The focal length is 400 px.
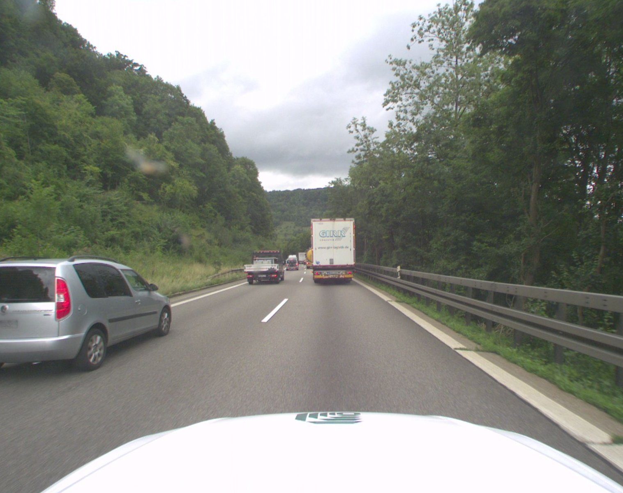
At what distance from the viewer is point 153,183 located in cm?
6802

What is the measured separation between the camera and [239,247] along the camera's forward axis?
6902 cm

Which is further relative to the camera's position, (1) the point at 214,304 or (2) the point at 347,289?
(2) the point at 347,289

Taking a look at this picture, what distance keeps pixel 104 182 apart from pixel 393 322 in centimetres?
6420

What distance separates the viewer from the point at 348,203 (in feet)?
227

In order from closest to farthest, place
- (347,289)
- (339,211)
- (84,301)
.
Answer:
(84,301) → (347,289) → (339,211)

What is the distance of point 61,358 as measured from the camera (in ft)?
16.5

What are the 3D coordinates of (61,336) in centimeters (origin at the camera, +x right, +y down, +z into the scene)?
(-313, 112, 506)

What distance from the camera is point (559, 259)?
44.8ft

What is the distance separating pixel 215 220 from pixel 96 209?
38.9 metres

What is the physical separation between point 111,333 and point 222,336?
2.29 m

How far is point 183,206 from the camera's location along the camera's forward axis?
74.7 m

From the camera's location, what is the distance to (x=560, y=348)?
595cm

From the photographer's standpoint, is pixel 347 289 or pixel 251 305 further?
pixel 347 289

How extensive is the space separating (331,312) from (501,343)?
5.52 meters

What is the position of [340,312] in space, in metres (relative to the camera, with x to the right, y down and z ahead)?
(0.85, 1.90, 11.65)

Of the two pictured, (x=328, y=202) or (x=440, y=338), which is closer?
(x=440, y=338)

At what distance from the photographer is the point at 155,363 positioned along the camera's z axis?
5986 millimetres

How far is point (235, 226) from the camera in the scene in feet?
236

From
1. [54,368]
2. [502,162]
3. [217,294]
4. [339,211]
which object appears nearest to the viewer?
[54,368]

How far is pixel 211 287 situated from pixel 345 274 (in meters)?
7.70

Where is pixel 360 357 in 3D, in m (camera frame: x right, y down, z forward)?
(0.75, 1.68, 6.02)

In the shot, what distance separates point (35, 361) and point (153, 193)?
228 ft
